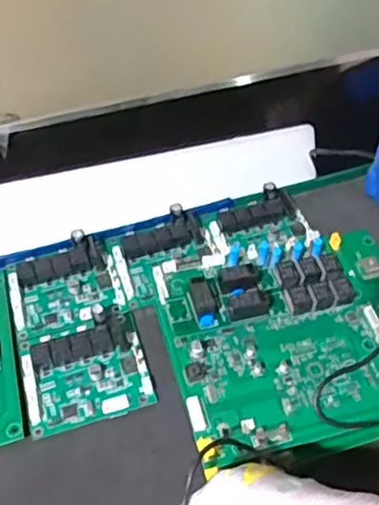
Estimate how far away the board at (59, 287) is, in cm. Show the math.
Edge pixels: (12, 309), (116, 270)
Actual size: about 9.8 cm
Apparent size = sqrt((116 - 12)^2 + (309 - 270)^2) = 111 px
Focal length: about 600 px
Distance = focal length * actual size / apparent size = 600 * 9.8 / 111 = 53.0 cm
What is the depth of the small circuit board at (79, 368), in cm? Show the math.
Edge pixels: (23, 393), (145, 355)
Actual size: about 10.1 cm
Apparent size = sqrt((145 - 23)^2 + (393 - 355)^2) = 128 px
Distance = focal length * actual size / apparent size = 600 * 10.1 / 128 = 47.3 cm
